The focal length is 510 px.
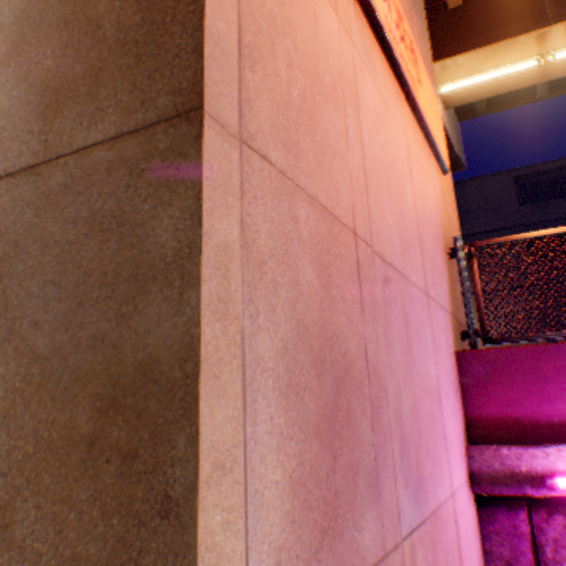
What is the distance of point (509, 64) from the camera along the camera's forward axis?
36.1ft

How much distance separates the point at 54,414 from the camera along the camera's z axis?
1.54m

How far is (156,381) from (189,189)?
1.80ft

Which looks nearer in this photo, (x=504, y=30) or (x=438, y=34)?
(x=504, y=30)

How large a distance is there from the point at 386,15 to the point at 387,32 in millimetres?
209

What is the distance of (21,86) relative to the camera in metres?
2.00

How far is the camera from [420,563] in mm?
2890

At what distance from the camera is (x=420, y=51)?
6.94 meters

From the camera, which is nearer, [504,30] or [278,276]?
[278,276]

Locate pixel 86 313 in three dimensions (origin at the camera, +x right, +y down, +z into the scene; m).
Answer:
(-0.60, 0.08, 1.56)

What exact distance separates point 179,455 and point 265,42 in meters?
1.60

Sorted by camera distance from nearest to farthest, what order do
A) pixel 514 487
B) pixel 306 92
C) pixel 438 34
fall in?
1. pixel 306 92
2. pixel 514 487
3. pixel 438 34

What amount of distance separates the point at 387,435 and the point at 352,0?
2.99 m

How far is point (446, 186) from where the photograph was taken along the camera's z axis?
6950 millimetres

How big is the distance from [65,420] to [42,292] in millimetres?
432

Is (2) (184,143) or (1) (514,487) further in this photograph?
(1) (514,487)

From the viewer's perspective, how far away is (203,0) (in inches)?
63.6

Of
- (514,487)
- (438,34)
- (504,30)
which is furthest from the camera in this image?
(438,34)

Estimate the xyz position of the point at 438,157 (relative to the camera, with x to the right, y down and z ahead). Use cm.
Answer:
(194, -159, 620)

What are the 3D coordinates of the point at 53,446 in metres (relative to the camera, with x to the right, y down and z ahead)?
(-0.66, 0.46, 1.51)

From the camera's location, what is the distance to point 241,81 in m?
1.77

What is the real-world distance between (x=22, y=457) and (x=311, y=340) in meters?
1.03

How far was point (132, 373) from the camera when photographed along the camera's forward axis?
1434 millimetres
